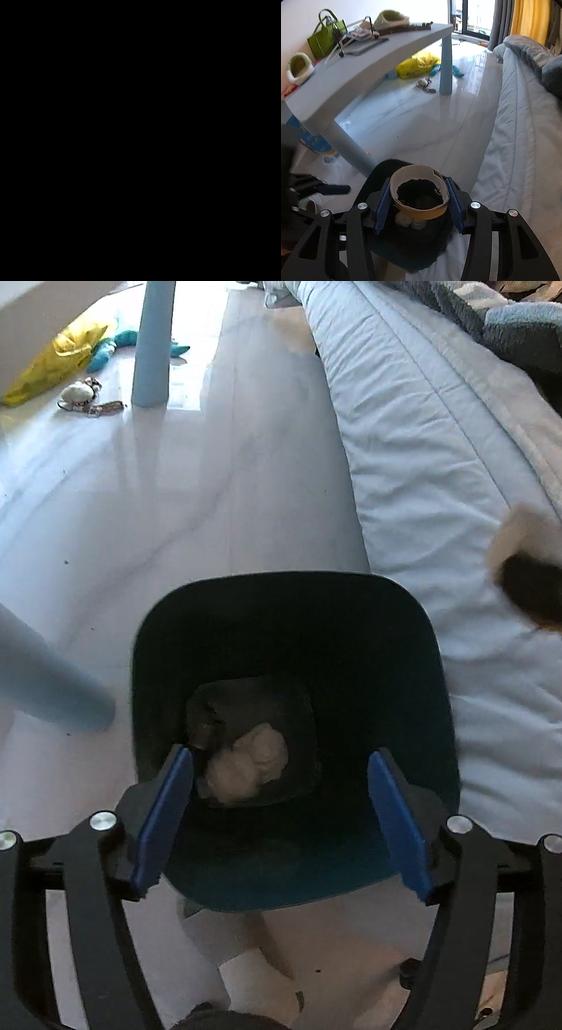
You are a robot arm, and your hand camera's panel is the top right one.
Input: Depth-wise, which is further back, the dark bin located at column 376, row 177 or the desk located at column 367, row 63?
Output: The dark bin
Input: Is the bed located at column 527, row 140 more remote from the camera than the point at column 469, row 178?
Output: No
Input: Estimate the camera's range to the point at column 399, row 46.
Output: Approx. 11.1 inches
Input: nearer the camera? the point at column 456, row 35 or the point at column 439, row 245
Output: The point at column 439, row 245
